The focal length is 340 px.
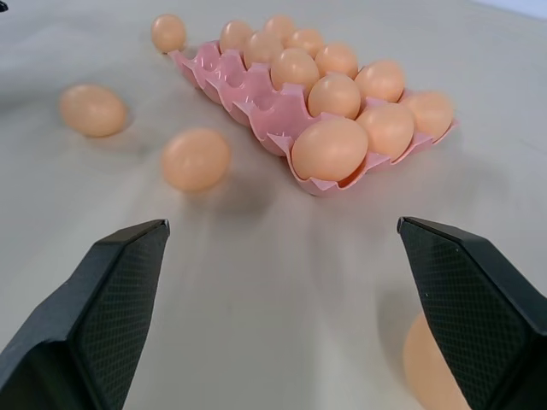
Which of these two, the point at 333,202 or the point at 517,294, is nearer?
the point at 517,294

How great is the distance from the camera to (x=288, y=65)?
0.899 ft

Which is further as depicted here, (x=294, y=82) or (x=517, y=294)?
(x=294, y=82)

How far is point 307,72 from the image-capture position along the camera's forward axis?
0.272 m

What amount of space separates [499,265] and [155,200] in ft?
0.666

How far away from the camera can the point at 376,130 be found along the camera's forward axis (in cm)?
22.6

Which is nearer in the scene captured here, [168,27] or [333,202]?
[333,202]

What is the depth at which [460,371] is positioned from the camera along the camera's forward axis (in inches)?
2.84

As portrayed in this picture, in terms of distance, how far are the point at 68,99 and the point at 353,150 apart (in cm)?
21.1

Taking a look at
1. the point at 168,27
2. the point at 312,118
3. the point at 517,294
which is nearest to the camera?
the point at 517,294

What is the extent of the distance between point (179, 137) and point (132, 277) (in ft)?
0.508

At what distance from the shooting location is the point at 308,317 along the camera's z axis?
16.7cm

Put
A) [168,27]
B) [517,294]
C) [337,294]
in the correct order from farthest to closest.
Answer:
[168,27] > [337,294] > [517,294]

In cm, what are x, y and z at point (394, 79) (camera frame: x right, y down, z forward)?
(10.4, -10.3, 27.6)

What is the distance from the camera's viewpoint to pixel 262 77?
276 millimetres

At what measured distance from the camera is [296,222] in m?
0.218

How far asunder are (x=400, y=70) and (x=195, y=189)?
0.647 feet

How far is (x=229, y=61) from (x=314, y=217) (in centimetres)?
16.8

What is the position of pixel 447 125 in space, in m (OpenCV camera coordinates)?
(0.134, -0.058, 0.250)

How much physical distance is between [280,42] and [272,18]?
0.209 ft

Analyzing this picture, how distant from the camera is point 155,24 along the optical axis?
1.225 feet

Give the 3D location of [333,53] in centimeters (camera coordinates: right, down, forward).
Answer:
(5.8, -13.3, 29.6)

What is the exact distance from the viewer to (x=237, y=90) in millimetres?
277
